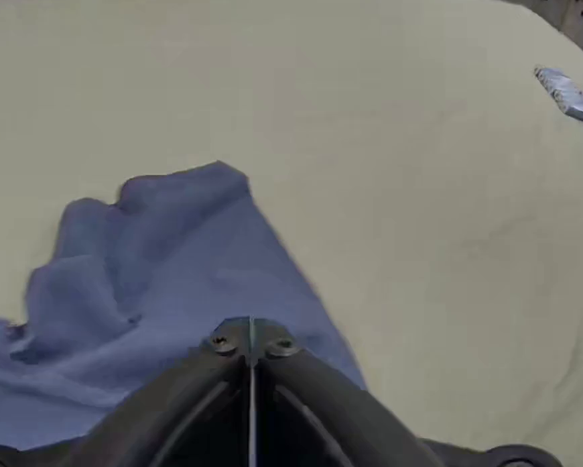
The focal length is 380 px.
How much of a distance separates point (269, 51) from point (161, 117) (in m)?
0.20

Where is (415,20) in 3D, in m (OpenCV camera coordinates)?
(0.233, -0.369, 0.590)

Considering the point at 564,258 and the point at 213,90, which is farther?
the point at 213,90

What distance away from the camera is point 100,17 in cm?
52.6

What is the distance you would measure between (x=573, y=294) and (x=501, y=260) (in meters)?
0.08

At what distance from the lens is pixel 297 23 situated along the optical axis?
0.53 meters

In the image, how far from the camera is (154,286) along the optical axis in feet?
0.79

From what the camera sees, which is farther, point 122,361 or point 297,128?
point 297,128

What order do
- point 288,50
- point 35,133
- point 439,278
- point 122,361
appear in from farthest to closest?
1. point 288,50
2. point 35,133
3. point 439,278
4. point 122,361

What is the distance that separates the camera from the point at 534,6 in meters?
2.80

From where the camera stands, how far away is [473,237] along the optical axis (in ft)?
0.97

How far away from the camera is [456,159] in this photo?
1.166 feet

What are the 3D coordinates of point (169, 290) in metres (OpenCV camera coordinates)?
(-0.078, 0.039, 0.241)

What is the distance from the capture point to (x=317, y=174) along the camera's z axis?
1.073 ft

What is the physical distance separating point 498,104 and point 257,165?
0.33 m

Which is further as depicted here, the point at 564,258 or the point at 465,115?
the point at 465,115

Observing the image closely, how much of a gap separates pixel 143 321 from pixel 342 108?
0.962ft

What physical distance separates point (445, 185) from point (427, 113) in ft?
0.38

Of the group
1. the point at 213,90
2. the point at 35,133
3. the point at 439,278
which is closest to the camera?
the point at 439,278

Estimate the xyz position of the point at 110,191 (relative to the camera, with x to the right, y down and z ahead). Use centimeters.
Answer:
(-15.1, -3.1, 29.2)

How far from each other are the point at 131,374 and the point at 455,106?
1.405ft

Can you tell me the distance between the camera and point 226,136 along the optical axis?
0.35 metres

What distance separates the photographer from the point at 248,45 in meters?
0.47
